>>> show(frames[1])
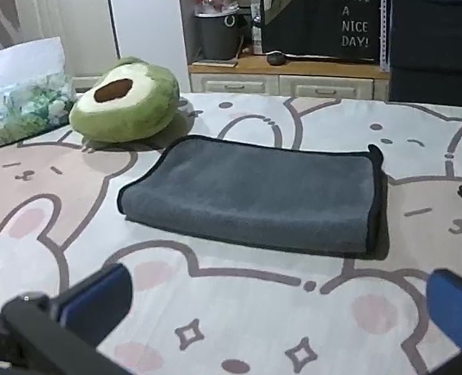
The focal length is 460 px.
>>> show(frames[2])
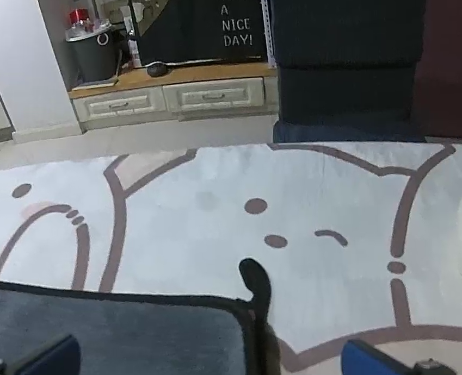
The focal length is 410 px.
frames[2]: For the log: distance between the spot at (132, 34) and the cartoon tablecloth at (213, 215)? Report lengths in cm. 188cm.
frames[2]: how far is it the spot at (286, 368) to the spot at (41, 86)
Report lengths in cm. 211cm.
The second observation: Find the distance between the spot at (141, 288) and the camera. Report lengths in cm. 29cm.
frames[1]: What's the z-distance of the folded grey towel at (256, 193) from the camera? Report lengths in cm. 55cm.
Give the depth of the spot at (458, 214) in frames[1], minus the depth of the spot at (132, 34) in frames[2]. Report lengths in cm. -148cm.
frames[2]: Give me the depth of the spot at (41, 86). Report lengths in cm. 195cm.
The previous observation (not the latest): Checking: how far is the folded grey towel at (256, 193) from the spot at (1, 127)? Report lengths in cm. 49cm.
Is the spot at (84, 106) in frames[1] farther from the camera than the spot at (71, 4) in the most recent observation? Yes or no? No.
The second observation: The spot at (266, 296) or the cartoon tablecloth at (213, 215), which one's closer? The spot at (266, 296).
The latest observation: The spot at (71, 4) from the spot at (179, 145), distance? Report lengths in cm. 102cm.
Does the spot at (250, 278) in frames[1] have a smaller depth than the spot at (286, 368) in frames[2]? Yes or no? No.
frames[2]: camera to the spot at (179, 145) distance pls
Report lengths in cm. 187cm.
